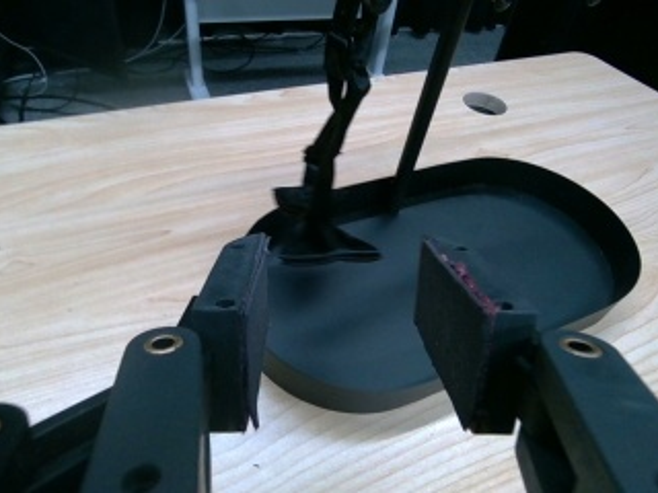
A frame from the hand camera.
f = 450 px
Query: I'd like to know how much farther the spot at column 157, row 99 is than the spot at column 132, row 319 from where the camera is. (in m)
Result: 1.27
Query: Give the 3D distance separating the spot at column 132, row 319 and the spot at column 3, row 218. (in m)
Result: 0.14
Query: Please give distance of the spot at column 367, row 237 from the spot at column 157, row 99. (in m)
Result: 1.45
Query: Relative to the camera, is the spot at column 367, row 237 farther off than the spot at column 397, row 52? Yes or no?
Result: No
Query: distance from camera to the spot at column 122, row 23? (in m)
Result: 1.62
Query: Work out how far the spot at column 122, row 23 is from the spot at column 397, row 52. (in m)
Result: 1.21
